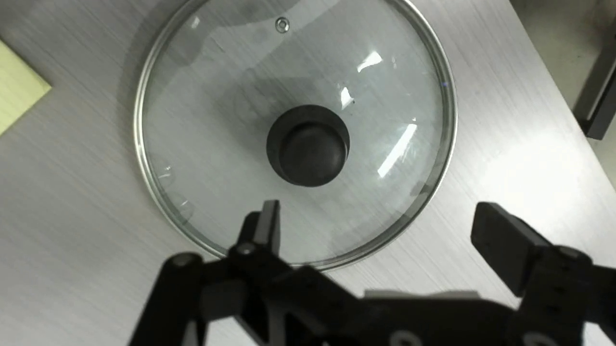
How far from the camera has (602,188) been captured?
0.33 meters

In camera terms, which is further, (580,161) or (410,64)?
(580,161)

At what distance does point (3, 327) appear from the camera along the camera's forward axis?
0.30 metres

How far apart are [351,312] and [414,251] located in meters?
0.26

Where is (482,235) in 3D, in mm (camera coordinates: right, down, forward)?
(74, 26, 152)

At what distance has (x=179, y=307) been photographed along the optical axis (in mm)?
89

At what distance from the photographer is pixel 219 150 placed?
276 millimetres

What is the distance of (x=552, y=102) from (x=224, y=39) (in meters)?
0.27

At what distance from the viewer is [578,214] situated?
0.34 metres

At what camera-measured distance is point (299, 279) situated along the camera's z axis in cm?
9.4

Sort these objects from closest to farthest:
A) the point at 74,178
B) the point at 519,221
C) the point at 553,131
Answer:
1. the point at 519,221
2. the point at 74,178
3. the point at 553,131

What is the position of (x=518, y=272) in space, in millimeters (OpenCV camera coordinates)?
(76, 36, 129)

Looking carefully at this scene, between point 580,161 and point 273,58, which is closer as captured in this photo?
point 273,58

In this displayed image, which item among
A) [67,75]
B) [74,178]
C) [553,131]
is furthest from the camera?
[553,131]

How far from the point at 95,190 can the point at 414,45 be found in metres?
0.27

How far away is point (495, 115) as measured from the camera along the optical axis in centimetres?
29.5

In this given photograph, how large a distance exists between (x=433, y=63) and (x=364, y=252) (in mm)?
168

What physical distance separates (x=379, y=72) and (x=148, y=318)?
23.7 centimetres

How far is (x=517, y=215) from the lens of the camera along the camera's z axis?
0.33 metres

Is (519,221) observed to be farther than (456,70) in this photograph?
No

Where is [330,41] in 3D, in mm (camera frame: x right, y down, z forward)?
(15, -98, 260)

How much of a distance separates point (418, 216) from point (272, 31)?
199mm

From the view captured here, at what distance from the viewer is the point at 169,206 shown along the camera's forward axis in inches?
11.26
